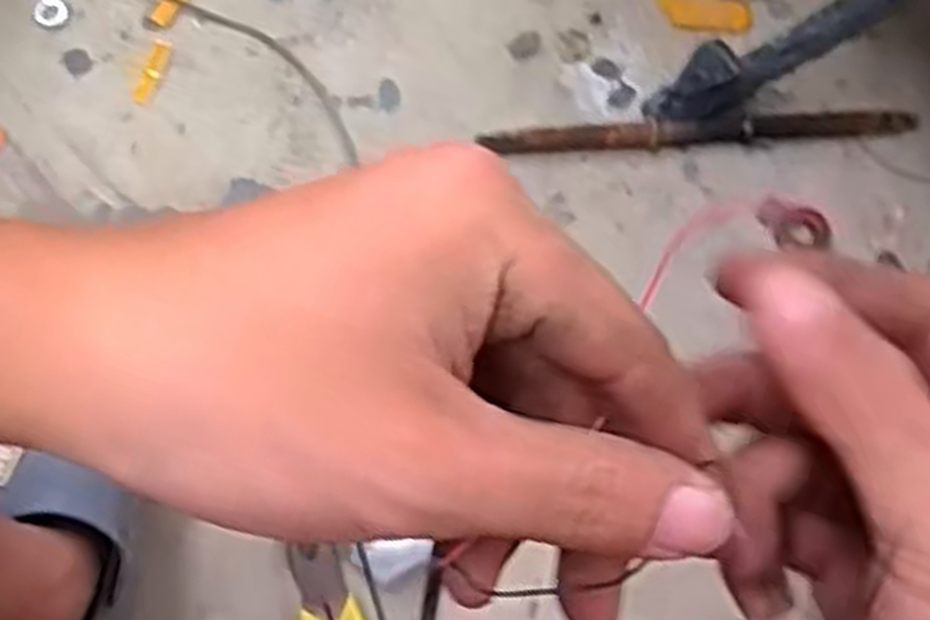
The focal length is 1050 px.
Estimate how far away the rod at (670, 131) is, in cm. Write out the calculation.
Endpoints: (481, 145), (917, 120)
Physical span: about 28.6 cm
Span in pixels = sqrt((917 - 481)^2 + (145 - 120)^2) = 437 px
Distance = focal length * physical span / span in pixels = 1050 * 28.6 / 437 = 68.7 cm
